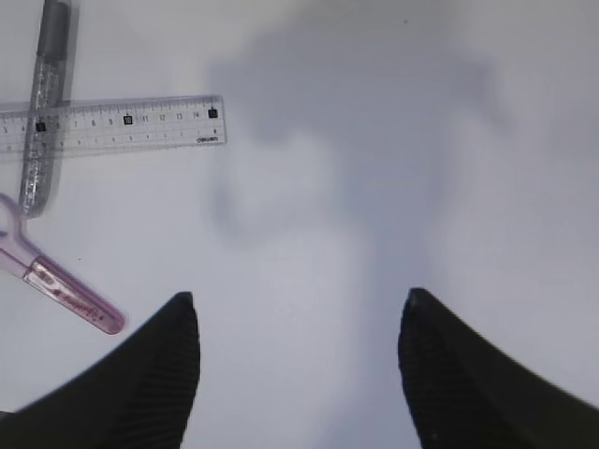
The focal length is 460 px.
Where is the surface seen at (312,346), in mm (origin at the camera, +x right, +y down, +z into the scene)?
(7, 91, 302)

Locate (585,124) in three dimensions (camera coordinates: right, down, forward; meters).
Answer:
(0.168, -0.049, 0.275)

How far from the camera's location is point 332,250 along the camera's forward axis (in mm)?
292

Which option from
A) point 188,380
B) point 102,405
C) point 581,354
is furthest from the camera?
point 581,354

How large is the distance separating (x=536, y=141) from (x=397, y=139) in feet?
0.271

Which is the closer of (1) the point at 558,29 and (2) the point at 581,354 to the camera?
(1) the point at 558,29

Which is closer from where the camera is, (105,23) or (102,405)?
(102,405)

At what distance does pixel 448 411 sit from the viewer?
0.291 feet

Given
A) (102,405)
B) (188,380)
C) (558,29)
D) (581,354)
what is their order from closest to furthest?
(102,405), (188,380), (558,29), (581,354)

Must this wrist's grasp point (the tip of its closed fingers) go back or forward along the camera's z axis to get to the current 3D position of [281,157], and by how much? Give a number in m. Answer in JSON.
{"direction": "forward", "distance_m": 0.164}

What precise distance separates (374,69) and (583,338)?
214 millimetres

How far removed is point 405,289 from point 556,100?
0.473 feet

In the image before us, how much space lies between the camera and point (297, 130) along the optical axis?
282 millimetres

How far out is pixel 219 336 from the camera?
302 millimetres

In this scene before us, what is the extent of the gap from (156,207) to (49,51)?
0.108 metres

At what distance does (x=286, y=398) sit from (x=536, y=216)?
7.77 inches

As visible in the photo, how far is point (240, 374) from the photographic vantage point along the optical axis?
306 mm

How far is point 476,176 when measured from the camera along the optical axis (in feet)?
0.925

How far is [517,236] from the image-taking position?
286 mm

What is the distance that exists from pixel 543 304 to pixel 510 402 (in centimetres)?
25.4

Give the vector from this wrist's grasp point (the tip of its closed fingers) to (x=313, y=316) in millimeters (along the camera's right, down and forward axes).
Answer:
(9, 46, 178)

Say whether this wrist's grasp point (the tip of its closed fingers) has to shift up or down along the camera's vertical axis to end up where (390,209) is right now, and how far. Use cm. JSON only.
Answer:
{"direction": "up", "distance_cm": 2.4}

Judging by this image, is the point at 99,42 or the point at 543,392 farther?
the point at 99,42

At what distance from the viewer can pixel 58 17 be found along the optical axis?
0.883 feet

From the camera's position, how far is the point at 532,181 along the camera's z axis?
281 mm

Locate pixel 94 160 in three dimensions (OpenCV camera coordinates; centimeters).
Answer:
(-12.9, -2.9, 28.9)

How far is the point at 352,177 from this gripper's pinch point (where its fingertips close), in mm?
173
